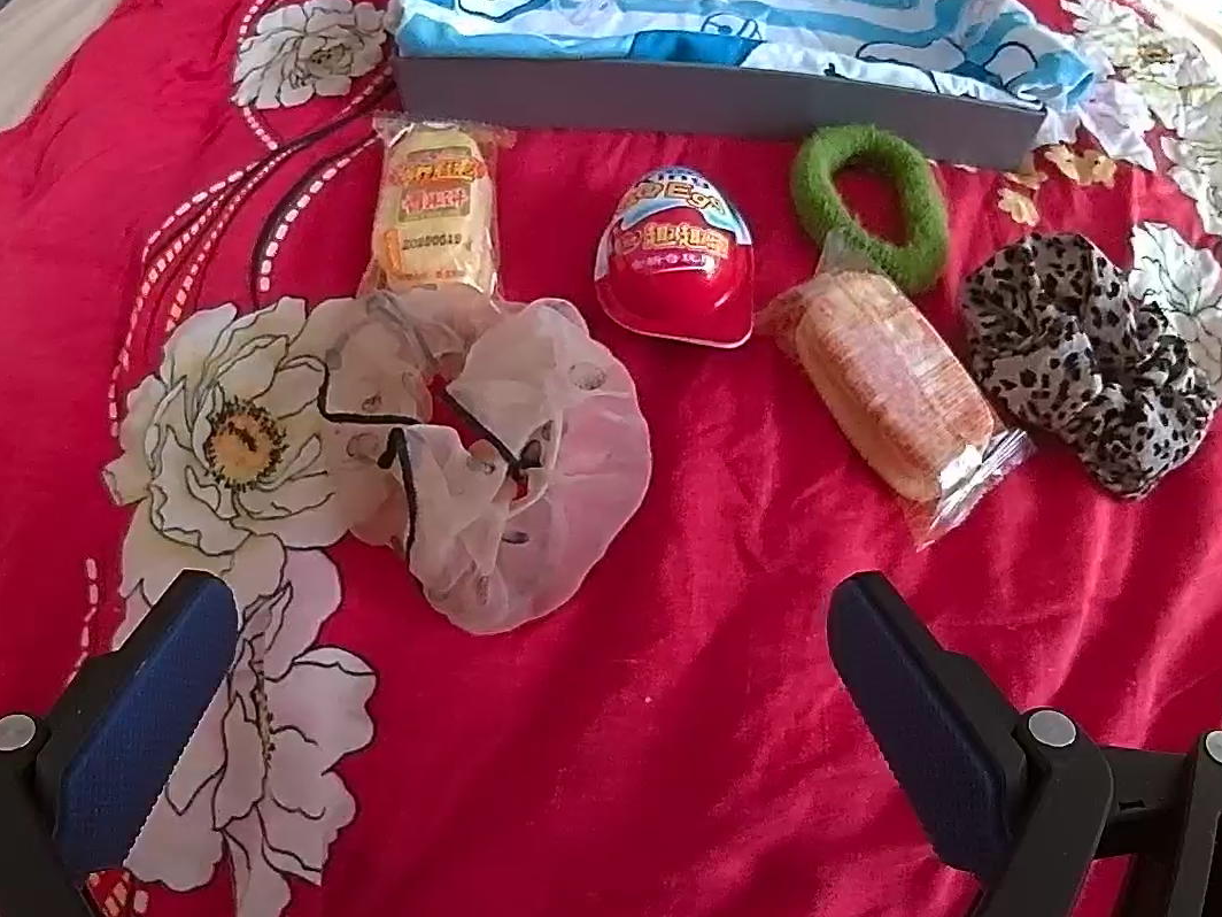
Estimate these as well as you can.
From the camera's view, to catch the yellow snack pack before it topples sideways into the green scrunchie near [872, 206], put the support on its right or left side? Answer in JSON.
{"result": "right"}
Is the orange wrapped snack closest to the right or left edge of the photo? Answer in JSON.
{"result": "right"}
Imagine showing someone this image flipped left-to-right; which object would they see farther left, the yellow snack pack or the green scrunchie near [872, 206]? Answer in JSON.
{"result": "the green scrunchie"}
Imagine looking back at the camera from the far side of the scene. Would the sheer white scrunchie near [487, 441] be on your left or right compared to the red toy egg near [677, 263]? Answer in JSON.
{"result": "right"}
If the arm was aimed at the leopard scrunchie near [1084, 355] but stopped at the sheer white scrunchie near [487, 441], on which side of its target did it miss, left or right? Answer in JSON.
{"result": "left"}
